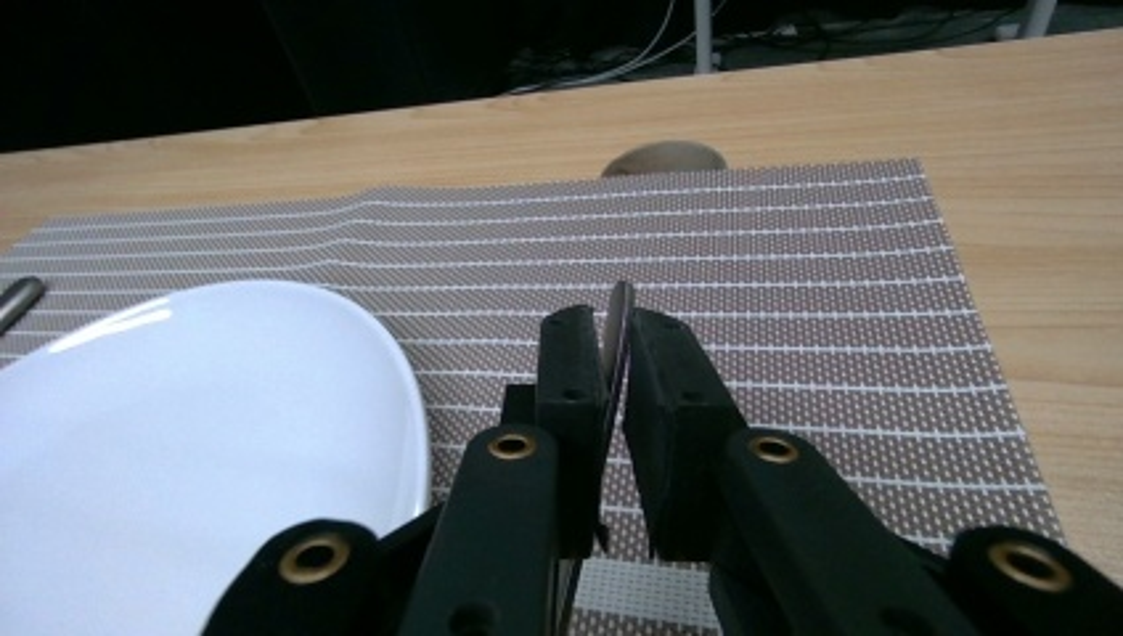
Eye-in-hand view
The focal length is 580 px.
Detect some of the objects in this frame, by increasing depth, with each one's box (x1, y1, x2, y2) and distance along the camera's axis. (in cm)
- gray striped placemat: [0, 159, 1059, 633], 16.5 cm
- white plate: [0, 281, 429, 636], 17.9 cm

